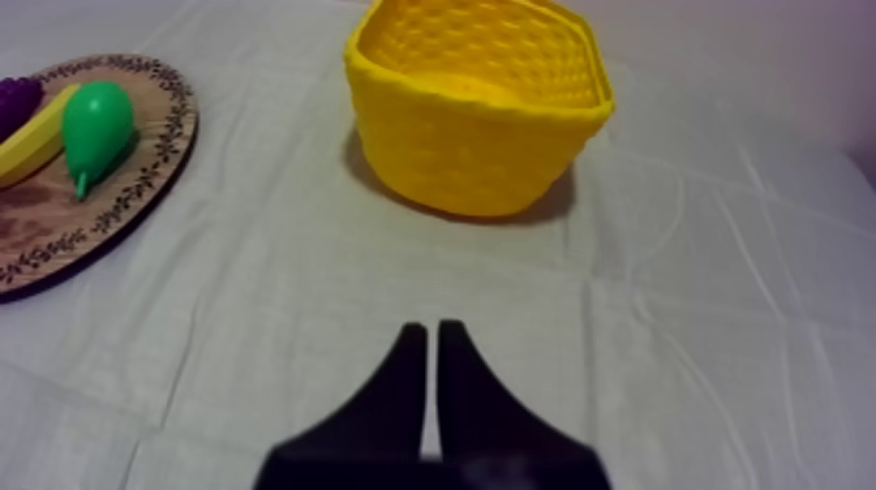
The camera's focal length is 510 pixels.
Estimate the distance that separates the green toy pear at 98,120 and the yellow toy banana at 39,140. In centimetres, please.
7.5
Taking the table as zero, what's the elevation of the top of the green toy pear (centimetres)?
5.8
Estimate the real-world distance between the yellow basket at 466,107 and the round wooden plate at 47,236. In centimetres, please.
30.4
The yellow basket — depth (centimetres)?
28.0
